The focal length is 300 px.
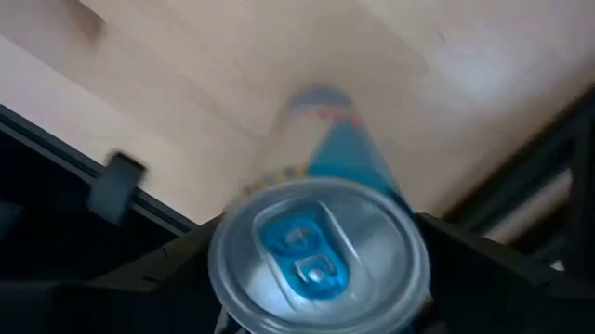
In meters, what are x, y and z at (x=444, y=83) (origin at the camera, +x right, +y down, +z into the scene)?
(0.087, -0.051, 0.179)

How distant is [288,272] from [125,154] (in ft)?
0.570

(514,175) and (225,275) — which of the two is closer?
(225,275)

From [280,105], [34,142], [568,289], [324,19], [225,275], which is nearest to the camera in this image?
[568,289]

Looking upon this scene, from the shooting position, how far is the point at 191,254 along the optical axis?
2.78 inches

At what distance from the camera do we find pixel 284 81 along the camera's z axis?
7.24 inches

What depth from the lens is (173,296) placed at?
0.205ft

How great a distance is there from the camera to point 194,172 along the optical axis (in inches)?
8.34

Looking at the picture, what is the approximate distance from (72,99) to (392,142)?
8.33 inches

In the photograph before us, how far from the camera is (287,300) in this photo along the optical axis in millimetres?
90

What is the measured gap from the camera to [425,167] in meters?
0.200

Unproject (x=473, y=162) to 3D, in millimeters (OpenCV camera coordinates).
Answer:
(114, -4, 197)

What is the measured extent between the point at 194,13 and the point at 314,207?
0.477 feet

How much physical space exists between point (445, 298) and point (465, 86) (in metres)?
0.139

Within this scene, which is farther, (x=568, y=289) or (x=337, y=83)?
(x=337, y=83)

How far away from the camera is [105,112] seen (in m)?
0.198

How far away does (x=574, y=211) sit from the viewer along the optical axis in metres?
0.147

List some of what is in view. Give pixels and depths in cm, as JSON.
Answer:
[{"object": "blue-top can", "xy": [316, 250], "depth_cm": 8.9}]
